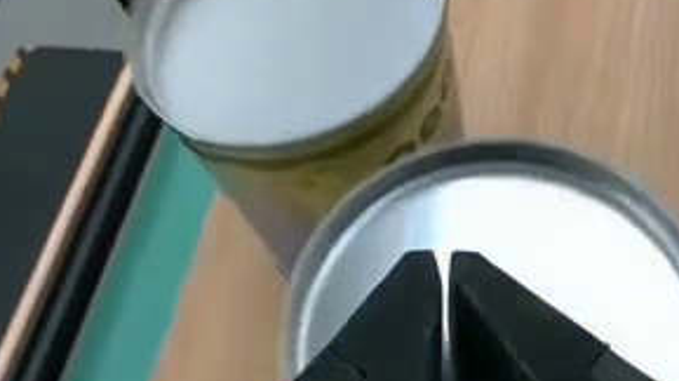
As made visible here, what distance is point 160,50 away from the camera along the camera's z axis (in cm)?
16.1

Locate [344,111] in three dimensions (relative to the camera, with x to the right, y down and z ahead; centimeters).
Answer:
(0.1, -1.5, 14.0)

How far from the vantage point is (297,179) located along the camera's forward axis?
151mm

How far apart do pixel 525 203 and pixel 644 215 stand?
0.80 inches

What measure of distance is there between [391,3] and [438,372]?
0.299ft

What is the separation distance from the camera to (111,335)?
39.7cm

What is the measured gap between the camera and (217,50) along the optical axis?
0.16 metres

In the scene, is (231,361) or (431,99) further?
(231,361)

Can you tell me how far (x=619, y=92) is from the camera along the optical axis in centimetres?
23.5

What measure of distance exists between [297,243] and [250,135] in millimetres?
42

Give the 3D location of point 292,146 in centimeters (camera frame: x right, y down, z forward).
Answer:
(-0.9, -0.8, 14.2)

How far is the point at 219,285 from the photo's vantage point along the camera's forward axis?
236 millimetres

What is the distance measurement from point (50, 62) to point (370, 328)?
5.597 ft

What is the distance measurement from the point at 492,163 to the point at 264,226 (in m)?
0.06

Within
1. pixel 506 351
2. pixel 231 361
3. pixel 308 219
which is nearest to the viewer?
pixel 506 351

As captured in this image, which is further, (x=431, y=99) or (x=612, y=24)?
(x=612, y=24)

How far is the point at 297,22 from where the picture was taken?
0.505ft

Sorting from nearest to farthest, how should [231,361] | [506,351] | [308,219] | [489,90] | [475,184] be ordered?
[506,351] → [475,184] → [308,219] → [231,361] → [489,90]

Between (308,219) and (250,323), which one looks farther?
(250,323)

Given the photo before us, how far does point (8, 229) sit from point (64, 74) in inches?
14.00

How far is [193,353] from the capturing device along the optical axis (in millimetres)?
228

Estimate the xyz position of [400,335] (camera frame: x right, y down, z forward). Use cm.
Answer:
(0.6, 1.5, 7.8)

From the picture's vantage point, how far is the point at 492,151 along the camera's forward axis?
138mm
